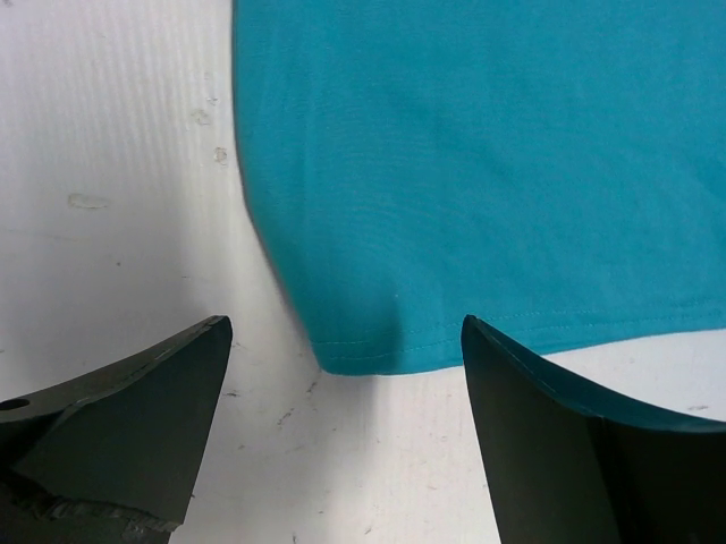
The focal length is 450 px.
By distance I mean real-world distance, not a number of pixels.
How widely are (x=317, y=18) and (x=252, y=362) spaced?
0.461ft

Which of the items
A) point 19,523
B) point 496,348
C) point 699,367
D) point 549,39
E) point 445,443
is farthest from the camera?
point 699,367

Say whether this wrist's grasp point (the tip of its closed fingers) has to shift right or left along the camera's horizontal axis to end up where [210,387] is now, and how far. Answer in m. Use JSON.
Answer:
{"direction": "left", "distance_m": 0.039}

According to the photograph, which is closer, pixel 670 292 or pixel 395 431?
pixel 395 431

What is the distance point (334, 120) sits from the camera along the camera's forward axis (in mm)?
177

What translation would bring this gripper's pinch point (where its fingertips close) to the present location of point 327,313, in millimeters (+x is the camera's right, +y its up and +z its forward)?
(-9, 2, 40)

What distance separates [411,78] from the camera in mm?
182

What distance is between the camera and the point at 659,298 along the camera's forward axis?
0.770 ft

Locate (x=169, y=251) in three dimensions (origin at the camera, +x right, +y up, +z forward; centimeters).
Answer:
(-7.6, 1.1, 17.4)

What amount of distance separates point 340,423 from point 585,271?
0.142m

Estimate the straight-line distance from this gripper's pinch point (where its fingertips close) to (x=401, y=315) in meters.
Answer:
0.055

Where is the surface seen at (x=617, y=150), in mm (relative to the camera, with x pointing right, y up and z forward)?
(123, 62, 212)

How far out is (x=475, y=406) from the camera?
0.134 meters

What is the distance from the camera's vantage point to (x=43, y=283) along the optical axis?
0.544ft

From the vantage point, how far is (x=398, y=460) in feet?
0.719

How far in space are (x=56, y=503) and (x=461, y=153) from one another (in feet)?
0.587

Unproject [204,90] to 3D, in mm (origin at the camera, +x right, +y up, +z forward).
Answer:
(-60, 71, 166)

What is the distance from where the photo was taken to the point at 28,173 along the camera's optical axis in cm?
15.7

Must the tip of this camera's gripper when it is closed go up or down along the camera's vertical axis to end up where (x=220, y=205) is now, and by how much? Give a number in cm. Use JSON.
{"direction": "up", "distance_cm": 4.5}

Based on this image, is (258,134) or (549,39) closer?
(258,134)

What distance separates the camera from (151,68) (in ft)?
0.525

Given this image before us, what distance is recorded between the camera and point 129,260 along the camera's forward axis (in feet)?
0.562

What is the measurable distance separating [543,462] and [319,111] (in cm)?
14.6

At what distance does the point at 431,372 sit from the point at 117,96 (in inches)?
6.83

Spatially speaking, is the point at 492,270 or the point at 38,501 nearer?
the point at 38,501

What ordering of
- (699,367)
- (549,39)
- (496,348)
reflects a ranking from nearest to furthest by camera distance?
(496,348), (549,39), (699,367)

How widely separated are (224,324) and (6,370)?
0.317 feet
